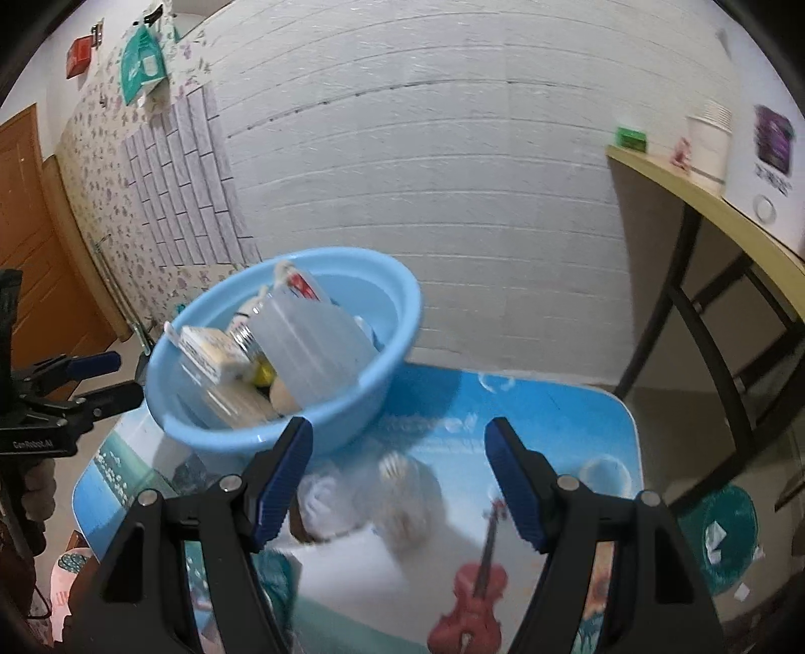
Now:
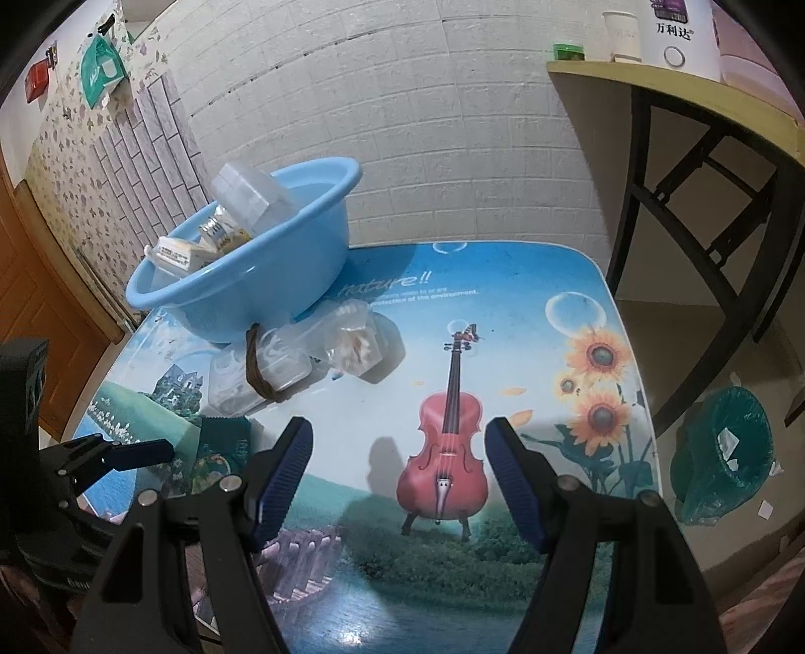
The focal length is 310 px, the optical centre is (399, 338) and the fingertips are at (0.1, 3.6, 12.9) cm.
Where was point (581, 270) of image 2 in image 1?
[618, 423]
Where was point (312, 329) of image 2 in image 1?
[358, 486]
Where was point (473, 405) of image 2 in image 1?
[501, 576]
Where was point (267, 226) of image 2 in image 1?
[319, 397]
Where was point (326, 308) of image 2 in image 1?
[370, 453]
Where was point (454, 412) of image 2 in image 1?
[484, 580]
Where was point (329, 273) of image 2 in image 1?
[374, 408]
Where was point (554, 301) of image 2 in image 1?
[589, 467]
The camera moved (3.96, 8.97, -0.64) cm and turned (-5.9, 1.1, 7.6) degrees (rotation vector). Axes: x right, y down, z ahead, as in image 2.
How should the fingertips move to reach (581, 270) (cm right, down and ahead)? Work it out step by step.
Match in image 1: (618, 423)
Lens distortion: too large to triangulate
Depth by eye ≈ 23.4 cm
Right of the camera ≈ 16.1 cm
Down from the camera ≈ -6.0 cm
Offset = (right, down, depth) − fingertips = (16.1, -6.0, 23.4) − (0.1, 3.6, 12.9) = (16.0, -9.6, 10.5) cm
Between the fingers? no
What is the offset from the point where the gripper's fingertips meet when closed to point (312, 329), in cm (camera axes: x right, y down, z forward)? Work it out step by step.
Match in image 1: (358, 486)
Lens distortion: too large to triangulate
Depth by eye ≈ 20.3 cm
Right of the camera ≈ -5.9 cm
Down from the camera ≈ -0.7 cm
Offset = (right, down, depth) − fingertips = (-5.9, -0.7, 20.3) − (0.1, 3.6, 12.9) = (-6.0, -4.3, 7.4) cm
Between the fingers? no
